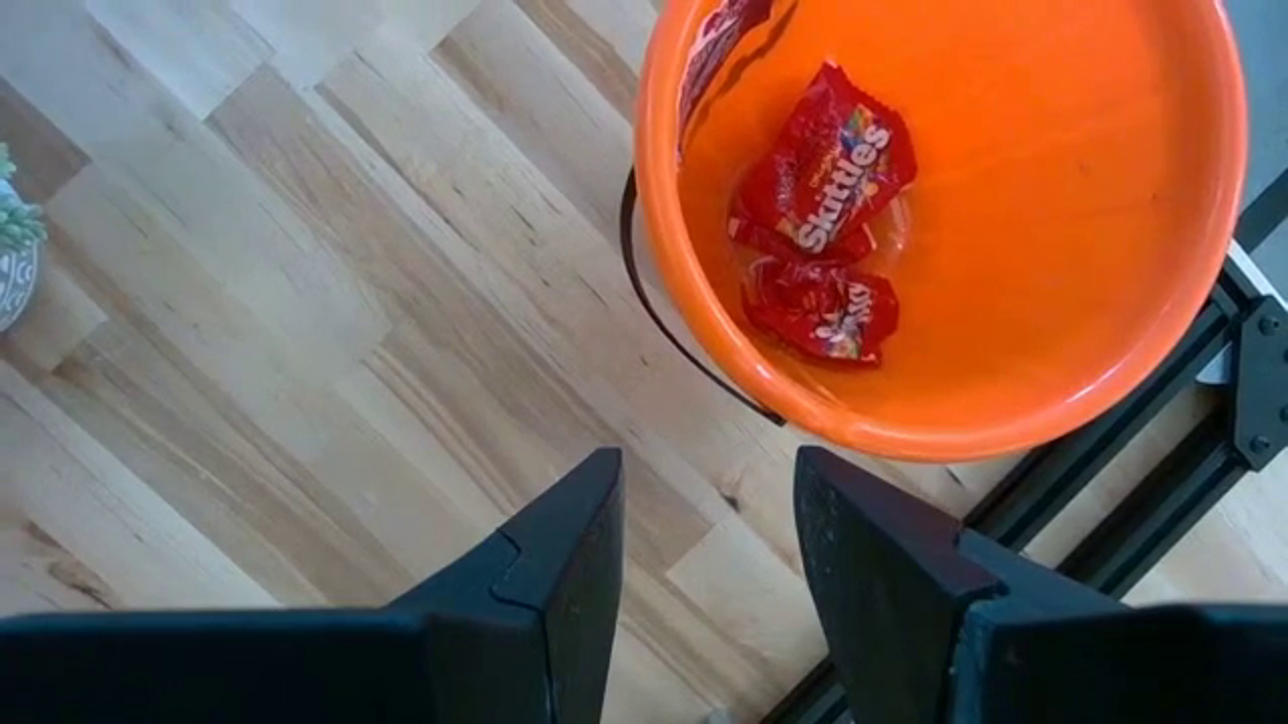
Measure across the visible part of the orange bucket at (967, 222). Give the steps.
Physical span ≈ 16.3 cm
Edge pixels: (649, 231), (1232, 231)
Apparent span = 1232 - 649 = 583 px
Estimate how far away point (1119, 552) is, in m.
0.32
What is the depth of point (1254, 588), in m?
0.34
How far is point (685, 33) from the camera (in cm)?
16.3
